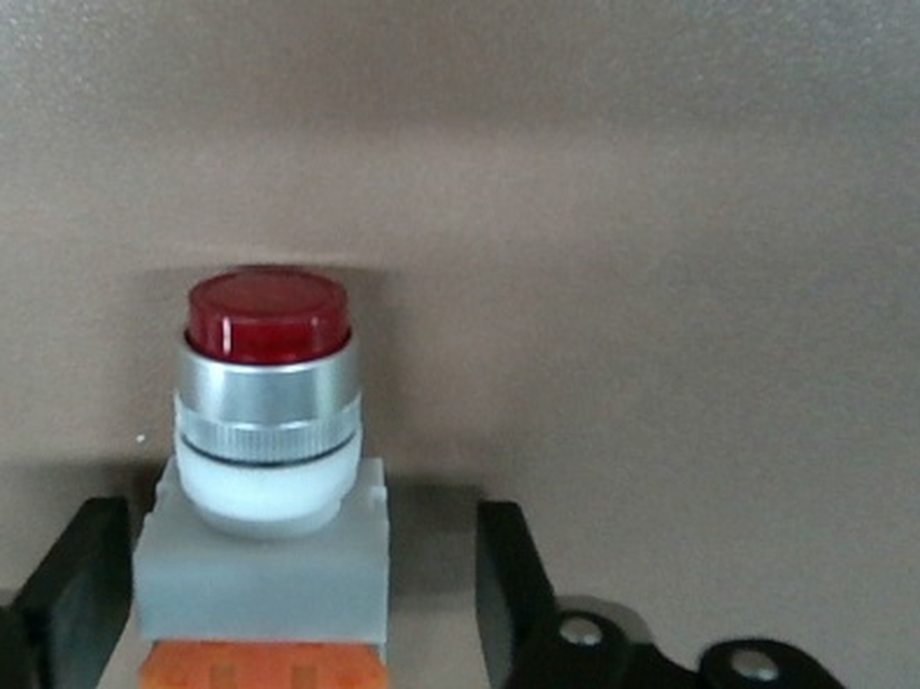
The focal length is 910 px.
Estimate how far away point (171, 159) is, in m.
0.141
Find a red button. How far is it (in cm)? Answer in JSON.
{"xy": [252, 315], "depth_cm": 12.4}
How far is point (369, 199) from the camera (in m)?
0.143
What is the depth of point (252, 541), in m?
0.131
